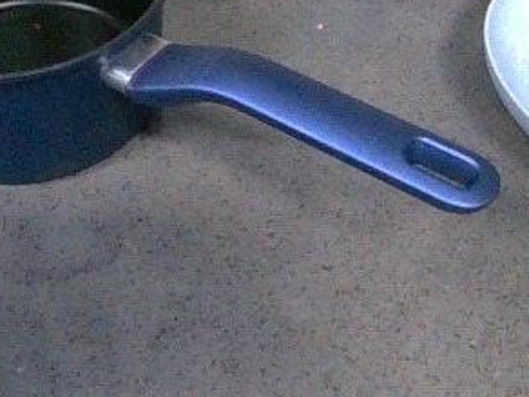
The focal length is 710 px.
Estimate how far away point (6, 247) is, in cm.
36.3
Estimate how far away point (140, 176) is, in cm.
38.7
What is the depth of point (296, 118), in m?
0.29
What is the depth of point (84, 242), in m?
0.36
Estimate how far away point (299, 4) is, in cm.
48.8
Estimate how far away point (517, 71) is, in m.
0.43
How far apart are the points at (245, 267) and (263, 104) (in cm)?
9.5
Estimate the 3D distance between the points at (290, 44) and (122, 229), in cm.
18.2
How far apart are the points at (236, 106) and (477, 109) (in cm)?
20.2
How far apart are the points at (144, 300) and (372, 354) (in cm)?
11.0
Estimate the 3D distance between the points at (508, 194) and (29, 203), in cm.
25.9
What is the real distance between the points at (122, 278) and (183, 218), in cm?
4.6
